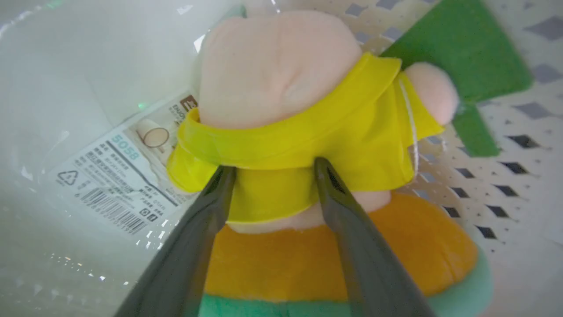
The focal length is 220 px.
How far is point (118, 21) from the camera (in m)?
0.09
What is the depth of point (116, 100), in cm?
10.5
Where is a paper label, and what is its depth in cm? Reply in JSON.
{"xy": [112, 178], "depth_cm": 12.2}
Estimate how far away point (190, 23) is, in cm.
10.2
